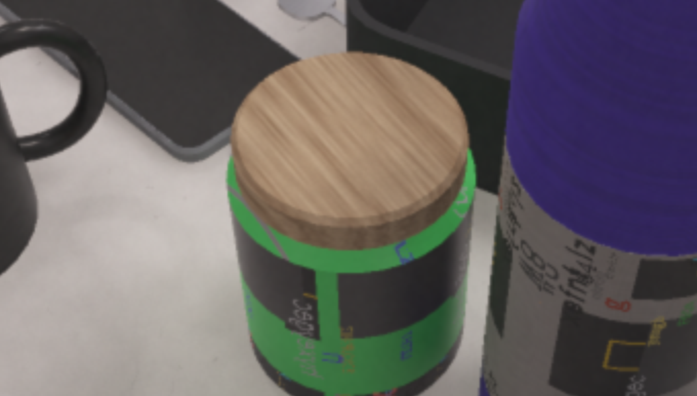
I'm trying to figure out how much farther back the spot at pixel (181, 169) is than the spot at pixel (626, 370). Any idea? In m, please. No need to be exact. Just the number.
0.18
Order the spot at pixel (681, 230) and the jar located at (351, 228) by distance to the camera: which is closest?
spot at pixel (681, 230)
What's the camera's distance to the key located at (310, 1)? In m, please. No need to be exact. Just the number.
0.59
